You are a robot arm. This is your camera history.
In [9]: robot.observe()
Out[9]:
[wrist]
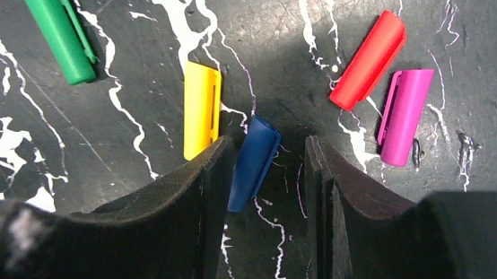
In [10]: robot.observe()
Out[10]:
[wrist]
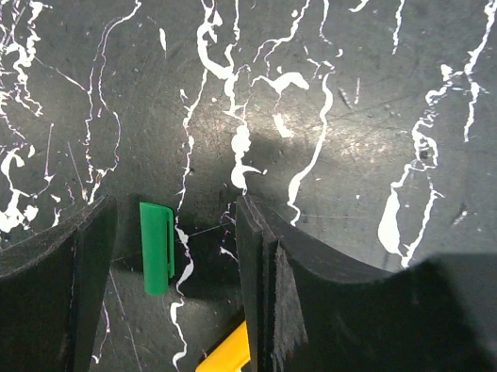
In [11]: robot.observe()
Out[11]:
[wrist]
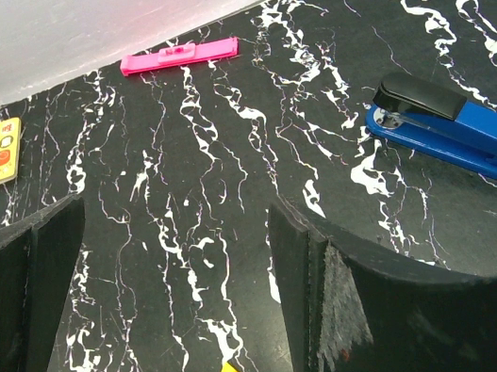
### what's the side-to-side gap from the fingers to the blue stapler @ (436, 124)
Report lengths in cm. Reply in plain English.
20.3 centimeters to the right, roughly.

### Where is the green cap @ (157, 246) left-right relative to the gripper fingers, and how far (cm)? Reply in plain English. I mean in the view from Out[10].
Roughly 0.9 centimeters to the left.

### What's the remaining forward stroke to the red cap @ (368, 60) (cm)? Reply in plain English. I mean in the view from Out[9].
1.9 centimeters in the pointing direction.

